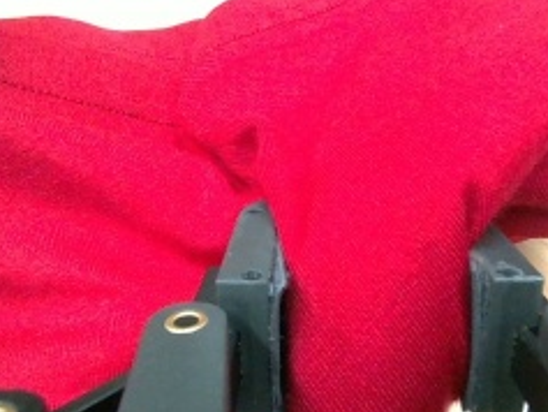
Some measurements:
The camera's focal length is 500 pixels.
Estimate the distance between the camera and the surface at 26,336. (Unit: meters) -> 0.101 m
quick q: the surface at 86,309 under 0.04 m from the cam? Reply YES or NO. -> NO
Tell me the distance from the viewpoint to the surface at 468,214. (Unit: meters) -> 0.083 m
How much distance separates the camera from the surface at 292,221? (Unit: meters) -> 0.093 m
